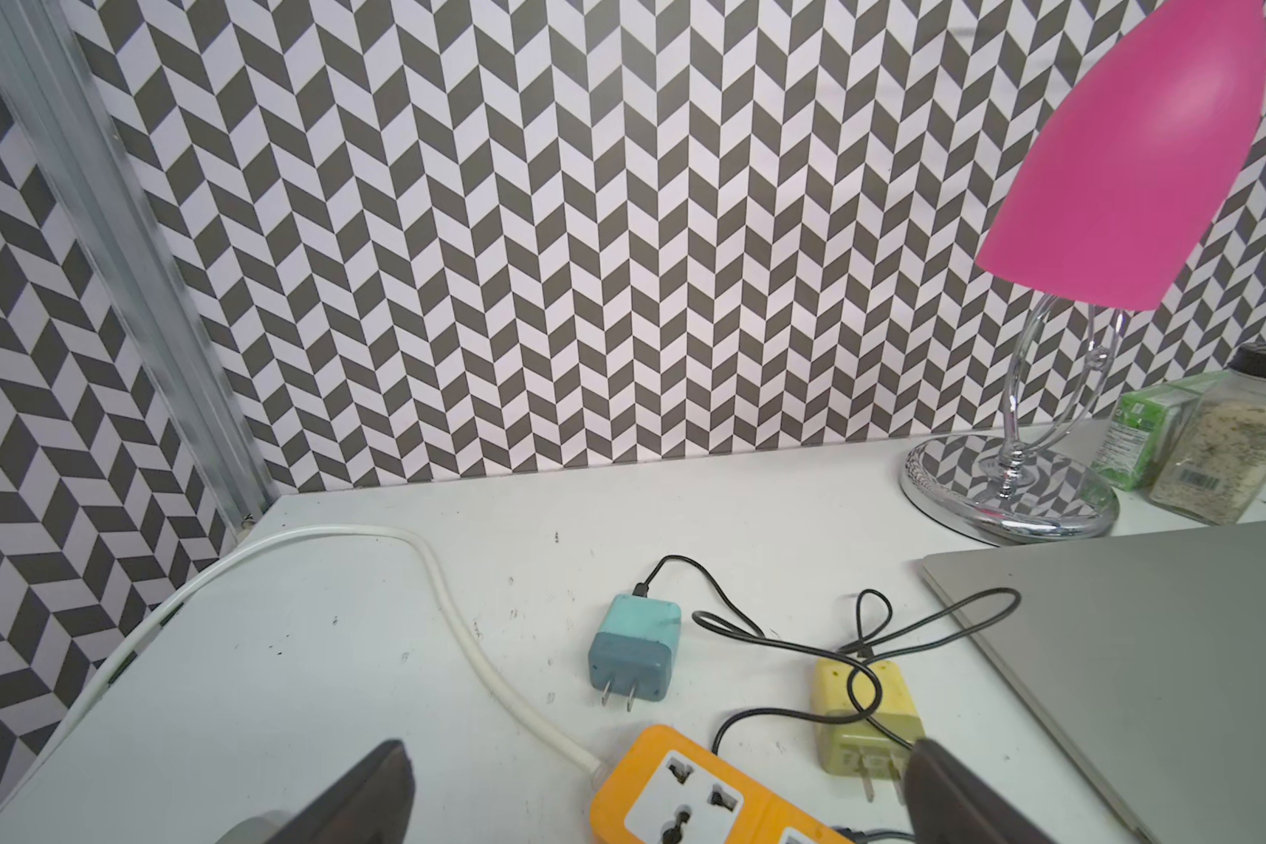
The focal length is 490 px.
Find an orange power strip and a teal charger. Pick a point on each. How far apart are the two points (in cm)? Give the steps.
Orange power strip: at (687, 822), depth: about 17.4 cm
Teal charger: at (638, 635), depth: about 25.5 cm
Offset across the image: about 3.8 cm
Depth offset = 25.5 - 17.4 = 8.1 cm
Straight-line distance = sqrt(offset across the image^2 + depth offset^2) = sqrt(3.8^2 + 8.1^2) = 8.9 cm
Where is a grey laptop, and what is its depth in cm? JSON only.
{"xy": [1140, 647], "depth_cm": 25.7}
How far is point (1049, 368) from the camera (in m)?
0.51
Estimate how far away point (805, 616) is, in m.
0.30
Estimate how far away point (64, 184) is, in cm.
32.4
